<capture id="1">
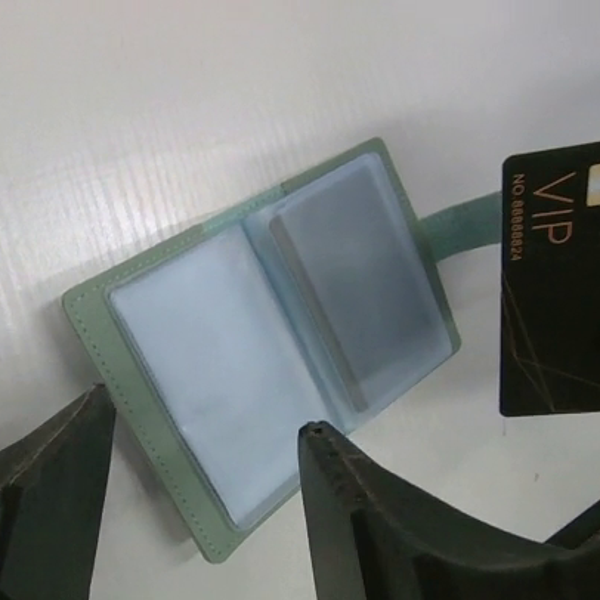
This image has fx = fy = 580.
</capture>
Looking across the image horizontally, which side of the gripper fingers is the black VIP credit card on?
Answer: right
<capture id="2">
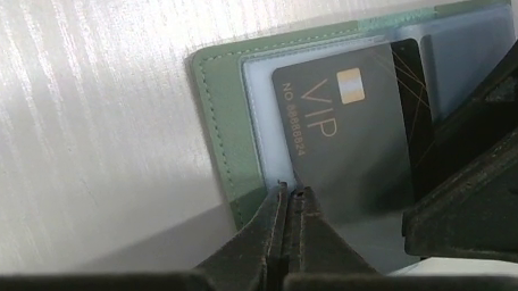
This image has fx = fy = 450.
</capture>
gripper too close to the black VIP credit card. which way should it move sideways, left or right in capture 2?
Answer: left
